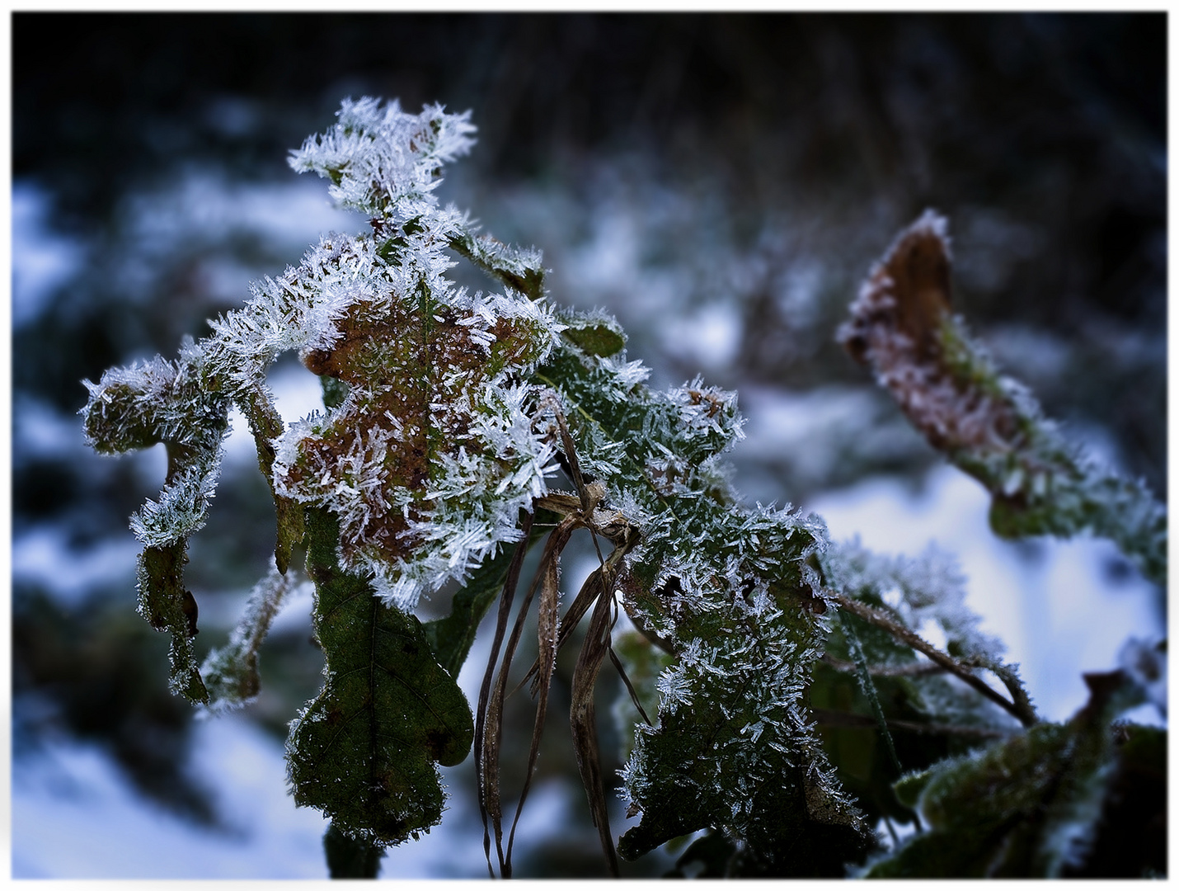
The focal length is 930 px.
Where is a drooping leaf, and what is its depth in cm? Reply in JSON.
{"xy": [374, 709], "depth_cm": 11.4}
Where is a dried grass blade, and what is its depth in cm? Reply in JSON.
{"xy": [488, 682], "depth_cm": 12.4}
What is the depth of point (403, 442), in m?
0.107
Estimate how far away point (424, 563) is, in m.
0.103
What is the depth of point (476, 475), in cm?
10.4
